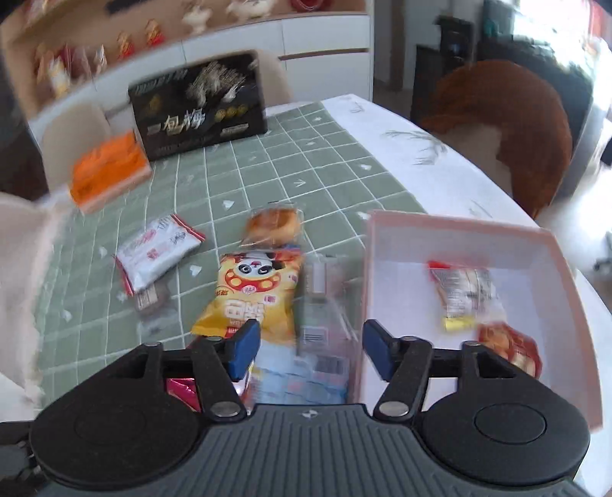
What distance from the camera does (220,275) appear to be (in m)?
0.25

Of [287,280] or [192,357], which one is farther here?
[287,280]

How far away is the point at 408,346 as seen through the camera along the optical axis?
0.292 ft

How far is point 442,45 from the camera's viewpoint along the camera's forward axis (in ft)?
5.21

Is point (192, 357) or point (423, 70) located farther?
point (423, 70)

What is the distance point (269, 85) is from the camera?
70.4 cm

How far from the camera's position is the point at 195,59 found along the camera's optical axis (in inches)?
35.52

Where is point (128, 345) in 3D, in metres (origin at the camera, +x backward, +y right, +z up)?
(-0.240, -0.186, -0.090)

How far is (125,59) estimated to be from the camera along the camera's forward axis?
2.737 ft

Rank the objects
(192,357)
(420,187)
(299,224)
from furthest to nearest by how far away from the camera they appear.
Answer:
(420,187) > (299,224) > (192,357)

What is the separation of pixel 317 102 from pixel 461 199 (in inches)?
14.54

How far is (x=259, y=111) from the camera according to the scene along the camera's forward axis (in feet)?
1.47

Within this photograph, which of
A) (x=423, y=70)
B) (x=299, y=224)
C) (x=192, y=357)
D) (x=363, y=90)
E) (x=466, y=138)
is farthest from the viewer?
(x=423, y=70)

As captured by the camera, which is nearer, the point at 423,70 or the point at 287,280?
the point at 287,280

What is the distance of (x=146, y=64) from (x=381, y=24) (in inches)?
106.51

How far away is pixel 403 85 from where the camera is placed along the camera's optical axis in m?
2.59

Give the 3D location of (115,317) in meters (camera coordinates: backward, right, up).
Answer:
(-0.260, -0.217, -0.067)

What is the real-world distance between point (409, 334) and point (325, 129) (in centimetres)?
38.8

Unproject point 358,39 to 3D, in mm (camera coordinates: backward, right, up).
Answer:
(-1026, 227, 1017)

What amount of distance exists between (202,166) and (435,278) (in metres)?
0.38

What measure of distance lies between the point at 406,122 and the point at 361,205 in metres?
0.26

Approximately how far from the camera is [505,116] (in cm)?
62.3

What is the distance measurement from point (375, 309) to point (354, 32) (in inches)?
51.95
